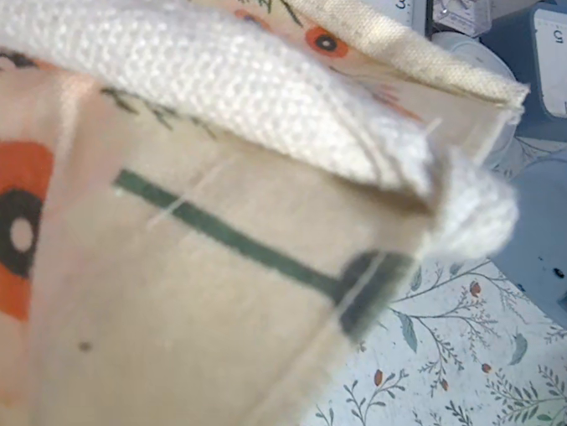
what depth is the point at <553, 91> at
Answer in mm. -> 576 millimetres.
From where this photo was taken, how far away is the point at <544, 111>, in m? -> 0.568 metres.
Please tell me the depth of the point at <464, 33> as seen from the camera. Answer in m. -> 0.574 metres.
